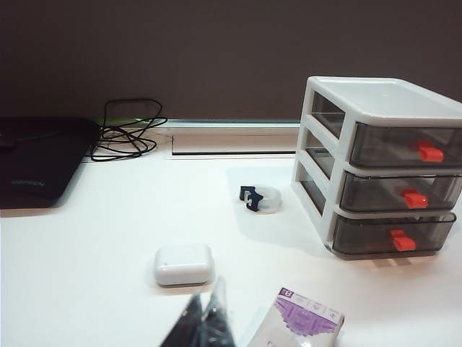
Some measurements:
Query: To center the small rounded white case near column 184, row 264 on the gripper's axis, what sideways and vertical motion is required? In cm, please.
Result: left: 4.1 cm and down: 13.9 cm
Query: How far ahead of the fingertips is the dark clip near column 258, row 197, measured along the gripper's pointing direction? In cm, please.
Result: 29.1 cm
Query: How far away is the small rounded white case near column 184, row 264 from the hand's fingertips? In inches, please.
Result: 8.5 in
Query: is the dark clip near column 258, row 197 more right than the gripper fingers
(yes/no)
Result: yes
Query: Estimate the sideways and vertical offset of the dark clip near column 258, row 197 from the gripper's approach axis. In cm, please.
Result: right: 3.4 cm and down: 15.2 cm
